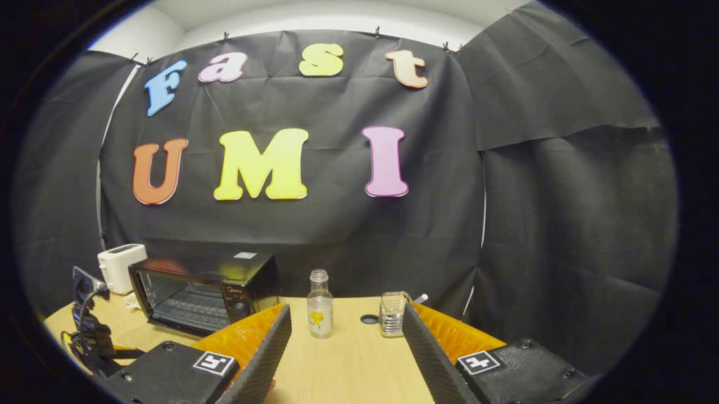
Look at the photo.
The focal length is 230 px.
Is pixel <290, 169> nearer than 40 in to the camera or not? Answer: Yes
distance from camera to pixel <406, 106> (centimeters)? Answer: 83.9 cm
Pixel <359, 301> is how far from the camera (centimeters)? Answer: 67.7 cm
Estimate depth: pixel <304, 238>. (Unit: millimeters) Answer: 754 mm
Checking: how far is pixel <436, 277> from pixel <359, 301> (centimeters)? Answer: 34.4 cm
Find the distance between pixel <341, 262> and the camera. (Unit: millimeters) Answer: 770 mm
